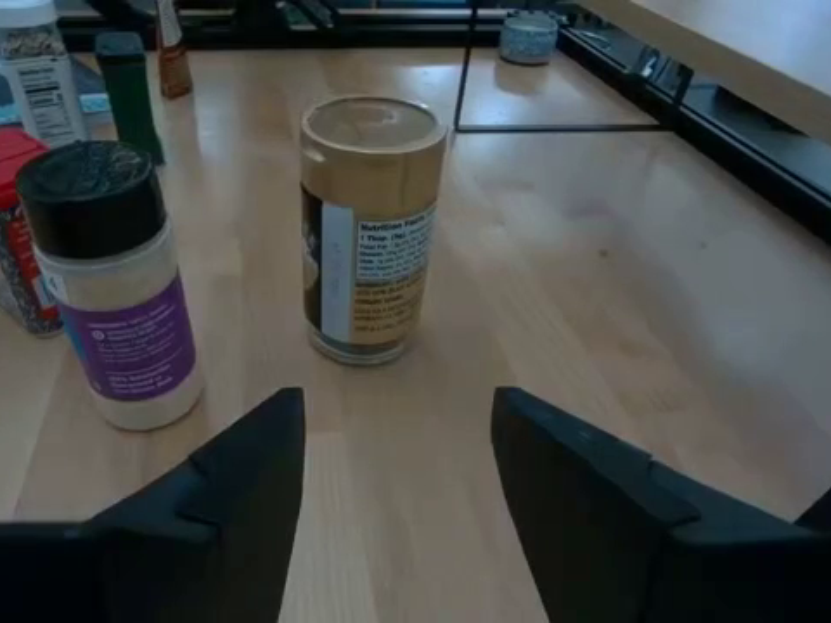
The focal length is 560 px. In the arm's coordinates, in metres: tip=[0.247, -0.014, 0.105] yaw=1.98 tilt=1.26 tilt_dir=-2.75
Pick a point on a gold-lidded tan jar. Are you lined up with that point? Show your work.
Gold-lidded tan jar: pixel (373, 137)
Going straight down, the gripper lands: below the picture
Error right in the picture ~ 0.000 m
Error up in the picture ~ 0.145 m
Picture right, in the arm's axes = (cos(yaw), sin(yaw)) = (cos(1.98), sin(1.98)) = (-0.398, 0.917)
Picture up, in the arm's axes = (-sin(yaw), cos(yaw)) = (-0.917, -0.398)
Move = error right * picture right + error up * picture up = 0.000 * (-0.398, 0.917) + 0.145 * (-0.917, -0.398) = (-0.133, -0.058) m
New position = tip + move = (0.247, -0.014) + (-0.133, -0.058) = (0.114, -0.072) m
Length of the move = sqrt((-0.133)**2 + (-0.058)**2) = 0.145 m
Lined up (within 0.02 m)? 0.145 >= 0.02, so no
